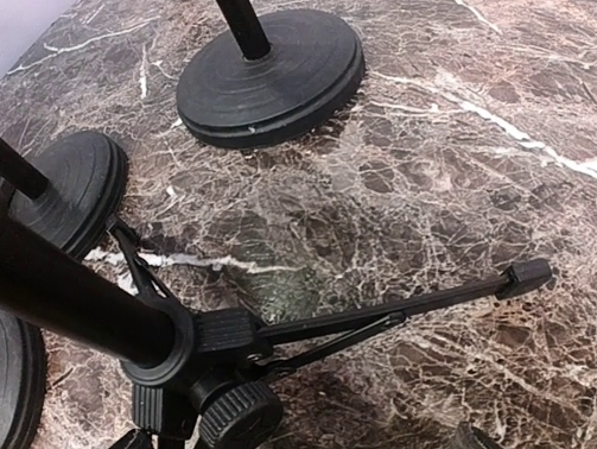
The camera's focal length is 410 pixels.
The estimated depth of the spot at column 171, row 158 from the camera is 22.4 cm.
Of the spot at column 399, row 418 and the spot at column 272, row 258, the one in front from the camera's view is the spot at column 399, row 418.
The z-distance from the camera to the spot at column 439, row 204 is 16.3 cm.
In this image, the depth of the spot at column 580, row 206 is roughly 14.3 cm.
